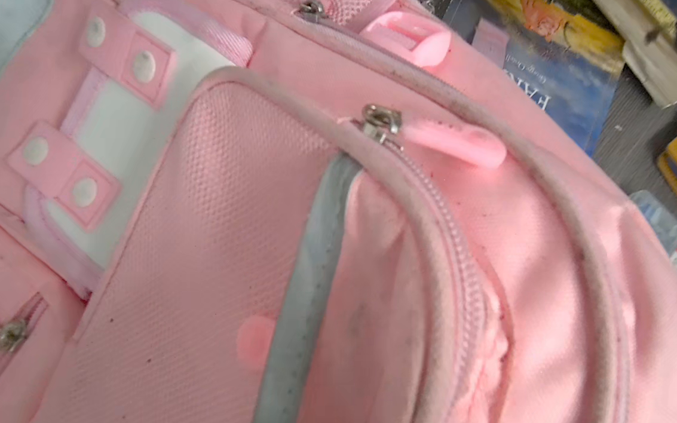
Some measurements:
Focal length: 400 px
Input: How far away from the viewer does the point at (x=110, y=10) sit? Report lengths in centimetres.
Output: 21.9 cm
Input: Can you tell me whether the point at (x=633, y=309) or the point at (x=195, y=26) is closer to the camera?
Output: the point at (x=633, y=309)
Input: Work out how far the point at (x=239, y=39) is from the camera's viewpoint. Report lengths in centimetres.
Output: 19.3 cm
